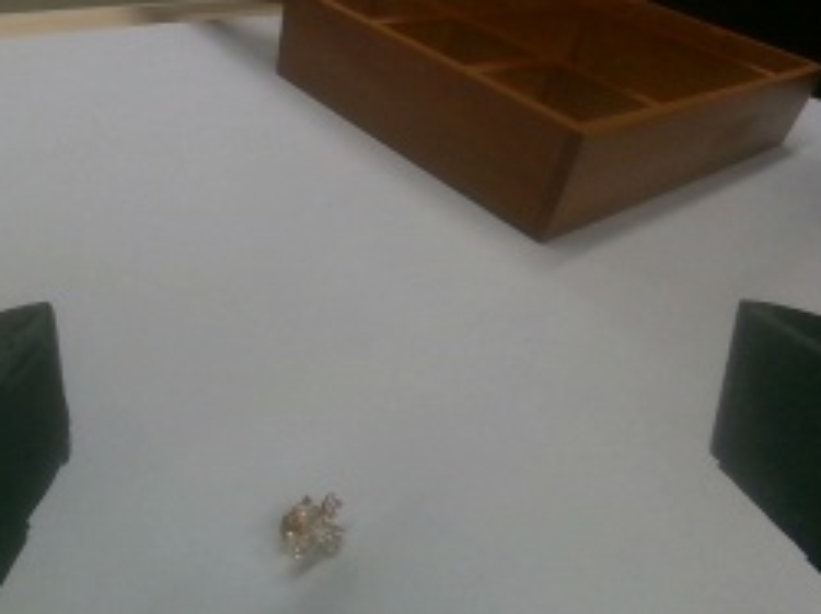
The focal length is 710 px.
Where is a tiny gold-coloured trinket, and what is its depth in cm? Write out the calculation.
Position in the image: (313, 526)
Opposite edges: (307, 496), (315, 558)
Size in pixels = √((315 − 307)² + (558 − 496)²) = 63 px
Physical size ≈ 1.4 cm
Distance from the camera = focal length × physical size ÷ size in pixels = 710 × 1.4 ÷ 63 = 15.8 cm
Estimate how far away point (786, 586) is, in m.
0.178
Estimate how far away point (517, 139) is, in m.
0.290
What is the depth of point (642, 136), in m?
0.300
